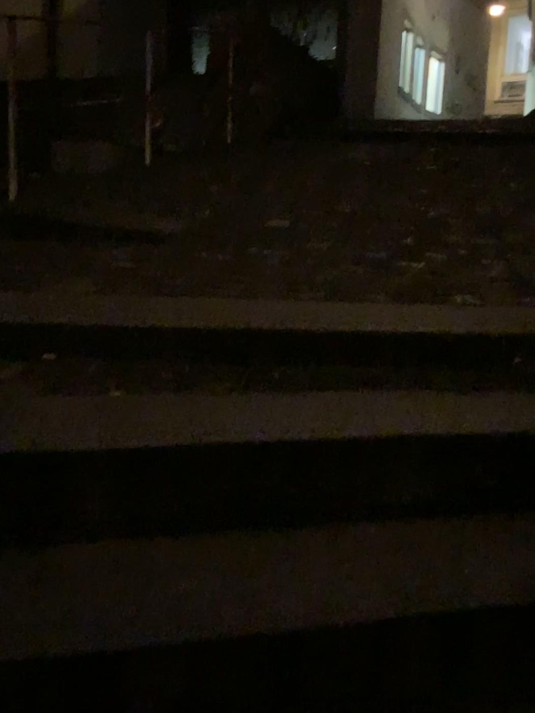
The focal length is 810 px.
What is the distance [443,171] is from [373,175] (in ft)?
1.46

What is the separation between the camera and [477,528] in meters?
1.51

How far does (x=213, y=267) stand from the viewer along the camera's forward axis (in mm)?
2655

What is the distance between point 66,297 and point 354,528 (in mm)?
1143

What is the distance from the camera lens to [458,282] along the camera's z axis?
259cm

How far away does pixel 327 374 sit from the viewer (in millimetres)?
1860

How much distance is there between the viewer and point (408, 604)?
129 centimetres

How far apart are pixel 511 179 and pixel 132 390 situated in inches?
128

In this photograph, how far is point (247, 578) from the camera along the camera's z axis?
1341 mm

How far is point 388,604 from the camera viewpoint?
129cm

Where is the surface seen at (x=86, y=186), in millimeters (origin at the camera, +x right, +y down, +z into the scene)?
(-909, -851, 4046)

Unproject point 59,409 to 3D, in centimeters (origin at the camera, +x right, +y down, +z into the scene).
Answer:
(-40, 10, 158)

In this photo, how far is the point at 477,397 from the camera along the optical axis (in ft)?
5.92

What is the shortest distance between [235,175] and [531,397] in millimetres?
2892

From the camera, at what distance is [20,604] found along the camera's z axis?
119cm

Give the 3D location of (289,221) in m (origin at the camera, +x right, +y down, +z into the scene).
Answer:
(0.09, -0.57, 3.38)
